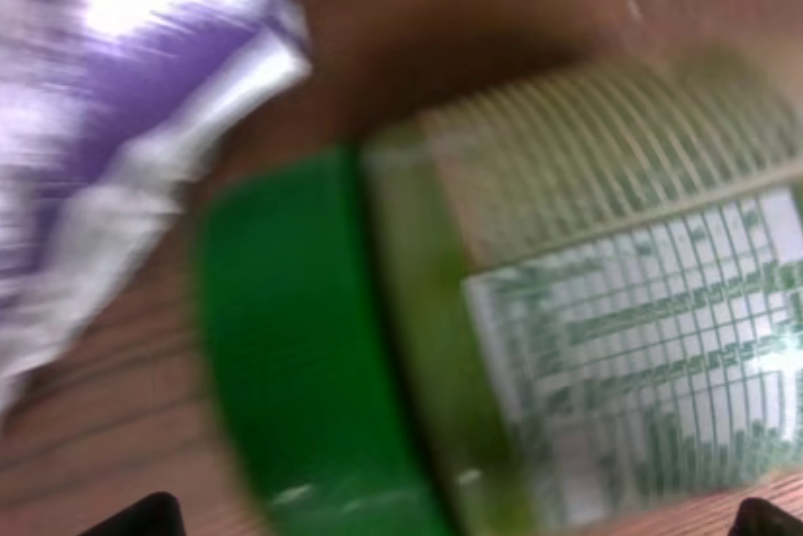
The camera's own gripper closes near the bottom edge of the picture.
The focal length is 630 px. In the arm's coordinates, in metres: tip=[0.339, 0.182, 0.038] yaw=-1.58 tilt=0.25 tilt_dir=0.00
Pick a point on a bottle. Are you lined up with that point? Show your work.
Bottle: at (569, 300)
Going straight down, the gripper lands at: (452, 530)
Offset right in the picture ≈ 0.013 m
Offset up in the picture ≈ 0.039 m
Picture right, in the arm's axes = (cos(yaw), sin(yaw)) = (cos(-1.58), sin(-1.58)) = (-0.009, -1.000)
Picture up, in the arm's axes = (-sin(yaw), cos(yaw)) = (1.000, -0.009)
Move = offset right × picture right + offset up × picture up = 0.013 × (-0.009, -1.000) + 0.039 × (1.000, -0.009) = (0.039, -0.013) m
Target = tip + move = (0.339, 0.182) + (0.039, -0.013) = (0.378, 0.169) m
Length of the move = √(0.039² + (-0.013)²) = 0.041 m
Lined up (within 0.02 m)? 0.041 ≥ 0.02, so no
